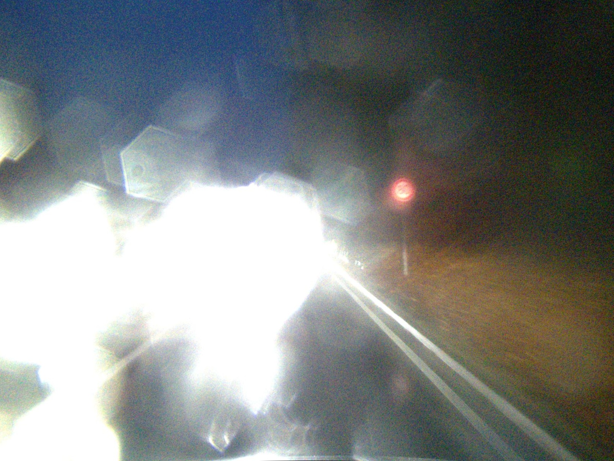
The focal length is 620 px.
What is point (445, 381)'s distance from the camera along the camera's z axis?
6.37m

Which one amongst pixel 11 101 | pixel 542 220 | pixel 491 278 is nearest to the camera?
pixel 491 278

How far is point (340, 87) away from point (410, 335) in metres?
16.5

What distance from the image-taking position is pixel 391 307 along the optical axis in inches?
465

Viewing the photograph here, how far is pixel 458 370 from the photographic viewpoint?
271 inches

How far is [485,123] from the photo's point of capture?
24.7 metres

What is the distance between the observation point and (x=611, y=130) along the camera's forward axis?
48.1 ft

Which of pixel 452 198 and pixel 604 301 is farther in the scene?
pixel 452 198

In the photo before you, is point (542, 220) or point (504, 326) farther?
point (542, 220)

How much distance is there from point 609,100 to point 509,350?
8953 mm

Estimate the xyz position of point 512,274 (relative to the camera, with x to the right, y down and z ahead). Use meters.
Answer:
(3.69, 0.76, 11.13)

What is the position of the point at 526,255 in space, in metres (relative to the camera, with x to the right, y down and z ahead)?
(3.99, 0.43, 11.23)

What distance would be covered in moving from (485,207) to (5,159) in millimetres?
43203

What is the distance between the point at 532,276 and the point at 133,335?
6382 mm

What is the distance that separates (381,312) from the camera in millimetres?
10970

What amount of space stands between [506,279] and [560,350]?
435 cm

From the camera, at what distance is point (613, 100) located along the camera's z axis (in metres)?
14.2

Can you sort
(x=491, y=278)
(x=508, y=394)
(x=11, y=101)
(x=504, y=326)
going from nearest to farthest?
(x=508, y=394), (x=504, y=326), (x=491, y=278), (x=11, y=101)

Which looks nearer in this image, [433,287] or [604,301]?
[604,301]

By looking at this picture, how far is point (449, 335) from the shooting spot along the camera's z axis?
338 inches

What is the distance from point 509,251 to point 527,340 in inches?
188

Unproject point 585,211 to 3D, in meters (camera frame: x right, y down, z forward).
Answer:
(5.01, -0.33, 11.13)

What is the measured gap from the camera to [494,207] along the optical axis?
17077mm
